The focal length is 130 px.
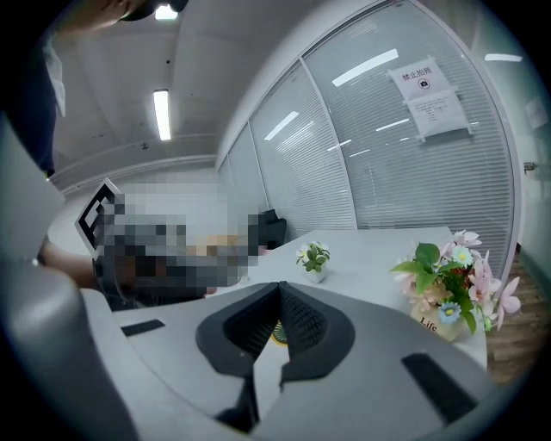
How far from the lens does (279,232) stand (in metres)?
1.429

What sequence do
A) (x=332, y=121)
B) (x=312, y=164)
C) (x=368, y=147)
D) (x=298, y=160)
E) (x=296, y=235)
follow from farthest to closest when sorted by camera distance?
(x=296, y=235), (x=298, y=160), (x=312, y=164), (x=332, y=121), (x=368, y=147)

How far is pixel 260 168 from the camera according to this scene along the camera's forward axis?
1690mm

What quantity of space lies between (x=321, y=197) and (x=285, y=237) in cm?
74.4

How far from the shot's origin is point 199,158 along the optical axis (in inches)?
112.20

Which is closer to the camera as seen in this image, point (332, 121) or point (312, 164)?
point (332, 121)

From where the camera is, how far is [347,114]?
0.715m

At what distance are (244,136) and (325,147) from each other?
1.459 m

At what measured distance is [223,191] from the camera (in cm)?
330.4

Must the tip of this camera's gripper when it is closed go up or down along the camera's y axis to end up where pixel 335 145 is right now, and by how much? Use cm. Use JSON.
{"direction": "up", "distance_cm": 60.3}

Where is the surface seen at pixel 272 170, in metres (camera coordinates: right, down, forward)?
(-0.071, -0.588, 1.510)

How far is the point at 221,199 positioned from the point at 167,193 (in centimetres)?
148.7

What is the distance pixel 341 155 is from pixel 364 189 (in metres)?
0.294

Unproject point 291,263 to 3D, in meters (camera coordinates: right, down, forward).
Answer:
(0.067, 0.229, 0.651)

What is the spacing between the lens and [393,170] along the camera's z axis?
0.613 metres

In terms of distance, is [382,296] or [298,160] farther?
[298,160]

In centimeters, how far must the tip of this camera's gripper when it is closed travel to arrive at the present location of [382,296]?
37.1

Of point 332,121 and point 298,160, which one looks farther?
point 298,160

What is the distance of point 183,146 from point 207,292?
4156 mm

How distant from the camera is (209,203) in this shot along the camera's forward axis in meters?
3.316

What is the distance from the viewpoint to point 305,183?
1185 millimetres

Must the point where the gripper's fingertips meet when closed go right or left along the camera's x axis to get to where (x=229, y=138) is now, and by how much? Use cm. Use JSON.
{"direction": "left", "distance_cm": 95.1}

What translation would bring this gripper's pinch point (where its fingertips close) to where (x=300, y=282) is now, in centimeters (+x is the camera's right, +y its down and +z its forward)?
(9.3, 19.0, 36.2)

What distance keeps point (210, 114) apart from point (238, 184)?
6.787 feet

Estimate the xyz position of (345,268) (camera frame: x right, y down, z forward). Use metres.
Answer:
(0.269, 0.198, 0.470)

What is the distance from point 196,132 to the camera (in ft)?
9.081

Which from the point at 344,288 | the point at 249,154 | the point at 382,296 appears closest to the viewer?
the point at 382,296
